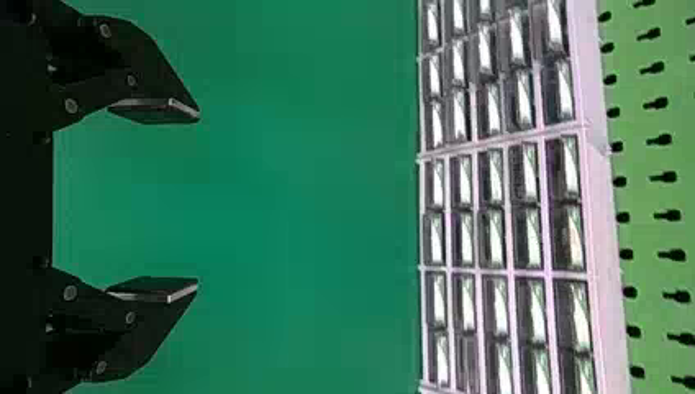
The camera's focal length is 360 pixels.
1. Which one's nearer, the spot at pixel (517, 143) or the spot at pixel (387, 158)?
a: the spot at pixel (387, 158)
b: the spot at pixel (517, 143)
b
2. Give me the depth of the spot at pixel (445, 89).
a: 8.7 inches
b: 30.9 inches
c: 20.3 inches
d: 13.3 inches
c
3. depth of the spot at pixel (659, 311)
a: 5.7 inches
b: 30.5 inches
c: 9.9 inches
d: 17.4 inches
d
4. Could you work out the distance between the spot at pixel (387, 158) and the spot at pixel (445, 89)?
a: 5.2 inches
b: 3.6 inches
a
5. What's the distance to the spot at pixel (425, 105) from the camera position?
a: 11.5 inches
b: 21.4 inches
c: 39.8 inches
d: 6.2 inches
b
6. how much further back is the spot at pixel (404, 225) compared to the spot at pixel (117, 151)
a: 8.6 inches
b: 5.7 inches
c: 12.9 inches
a
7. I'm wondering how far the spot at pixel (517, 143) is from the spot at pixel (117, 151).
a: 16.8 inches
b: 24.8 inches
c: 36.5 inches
a
